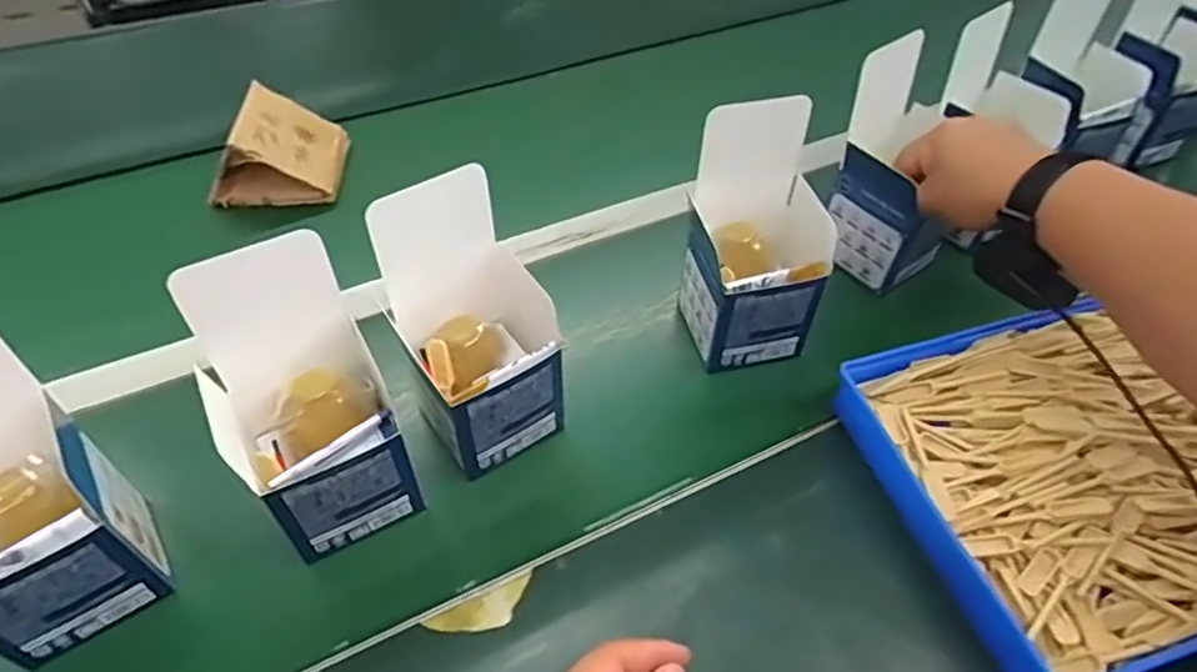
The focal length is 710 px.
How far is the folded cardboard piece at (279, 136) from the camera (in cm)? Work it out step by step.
Endpoints: (255, 80), (214, 207)
Actual size ≈ 12.7 cm
Size in pixels = √((255 - 214)² + (207 - 80)²) = 133 px
Depth = focal length × actual size / size in pixels = 710 × 12.7 / 133 = 67.8 cm
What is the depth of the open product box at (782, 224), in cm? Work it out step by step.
Endpoints: (774, 98), (744, 367)
Actual size ≈ 20.3 cm
Size in pixels = √((774 - 744)² + (367 - 98)²) = 271 px
Depth = focal length × actual size / size in pixels = 710 × 20.3 / 271 = 53.2 cm
